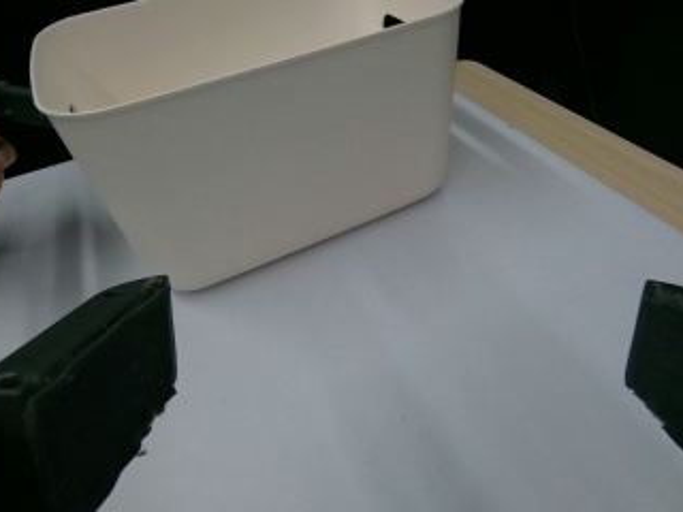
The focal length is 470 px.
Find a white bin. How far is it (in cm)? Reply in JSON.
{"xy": [248, 114], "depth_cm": 25.7}
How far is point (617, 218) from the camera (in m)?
0.35
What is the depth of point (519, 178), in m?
0.40
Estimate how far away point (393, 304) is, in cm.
31.2
